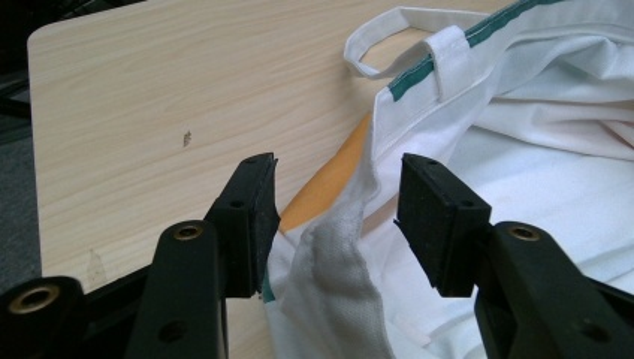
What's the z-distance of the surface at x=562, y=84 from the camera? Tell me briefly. About 23.2 centimetres.
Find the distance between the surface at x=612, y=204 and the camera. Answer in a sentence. It's roughly 22.7 centimetres from the lens.
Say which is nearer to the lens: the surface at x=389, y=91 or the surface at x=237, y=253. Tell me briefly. the surface at x=237, y=253
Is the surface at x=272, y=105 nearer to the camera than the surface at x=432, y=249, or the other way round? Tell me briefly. The surface at x=432, y=249, I think.
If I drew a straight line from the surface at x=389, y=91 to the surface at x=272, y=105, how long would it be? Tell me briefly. Close to 14.7 centimetres.
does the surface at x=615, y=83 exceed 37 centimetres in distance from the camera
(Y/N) N
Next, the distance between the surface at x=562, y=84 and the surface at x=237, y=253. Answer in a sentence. I'd say 26.4 centimetres.
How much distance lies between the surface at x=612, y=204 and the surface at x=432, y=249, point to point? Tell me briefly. Roughly 22.6 centimetres in a straight line.
